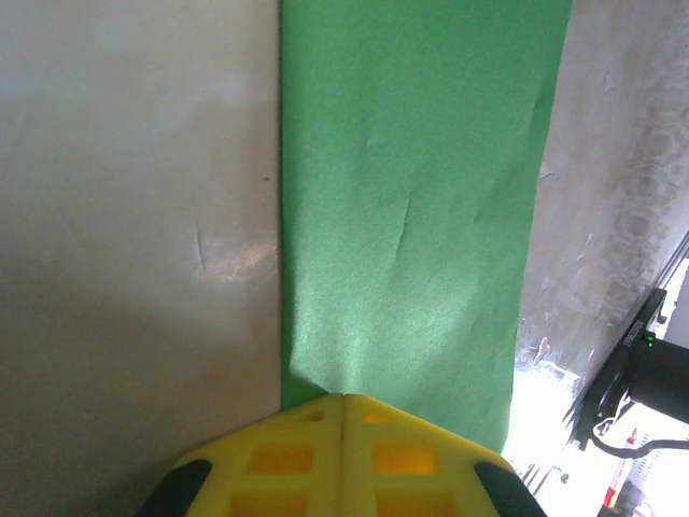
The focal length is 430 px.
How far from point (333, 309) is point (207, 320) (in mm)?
27

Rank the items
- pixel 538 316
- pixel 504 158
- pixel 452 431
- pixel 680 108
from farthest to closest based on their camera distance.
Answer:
pixel 680 108 > pixel 538 316 > pixel 452 431 > pixel 504 158

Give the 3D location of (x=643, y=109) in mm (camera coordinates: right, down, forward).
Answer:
(143, -72, 196)

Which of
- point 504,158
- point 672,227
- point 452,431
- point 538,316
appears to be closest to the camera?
point 504,158

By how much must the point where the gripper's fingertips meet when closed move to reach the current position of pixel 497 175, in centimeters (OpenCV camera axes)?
(4.2, -5.8, 2.0)

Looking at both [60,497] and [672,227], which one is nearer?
[60,497]

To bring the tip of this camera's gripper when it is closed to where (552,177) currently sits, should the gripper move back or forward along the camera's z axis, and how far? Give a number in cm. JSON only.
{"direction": "forward", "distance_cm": 4.8}

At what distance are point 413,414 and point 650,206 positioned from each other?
25.7 cm

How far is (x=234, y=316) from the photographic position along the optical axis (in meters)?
0.067

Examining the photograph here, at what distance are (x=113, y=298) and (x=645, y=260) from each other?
1.272 feet

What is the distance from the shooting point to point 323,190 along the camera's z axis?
0.235 ft

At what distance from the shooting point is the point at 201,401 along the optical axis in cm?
6.7

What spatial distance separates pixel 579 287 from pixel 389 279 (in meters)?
0.163

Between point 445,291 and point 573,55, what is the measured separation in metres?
0.083

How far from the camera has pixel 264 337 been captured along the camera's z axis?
0.238 feet

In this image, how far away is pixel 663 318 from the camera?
440 mm

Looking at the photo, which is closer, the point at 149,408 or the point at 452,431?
the point at 149,408

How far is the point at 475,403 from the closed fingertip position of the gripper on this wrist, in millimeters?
81

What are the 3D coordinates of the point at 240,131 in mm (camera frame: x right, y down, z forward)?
(-13, -18, 58)

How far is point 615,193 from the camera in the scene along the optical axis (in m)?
0.207

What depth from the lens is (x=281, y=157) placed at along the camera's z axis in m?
0.064

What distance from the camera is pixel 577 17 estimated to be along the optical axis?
12.0 centimetres

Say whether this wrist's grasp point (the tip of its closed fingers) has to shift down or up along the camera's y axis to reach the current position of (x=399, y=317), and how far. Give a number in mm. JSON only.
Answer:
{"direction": "up", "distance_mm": 21}

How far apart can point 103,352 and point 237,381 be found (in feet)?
0.076

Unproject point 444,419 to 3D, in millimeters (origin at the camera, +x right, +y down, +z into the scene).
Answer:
(35, 52, 139)

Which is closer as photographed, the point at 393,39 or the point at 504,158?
the point at 393,39

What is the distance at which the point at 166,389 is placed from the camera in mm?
62
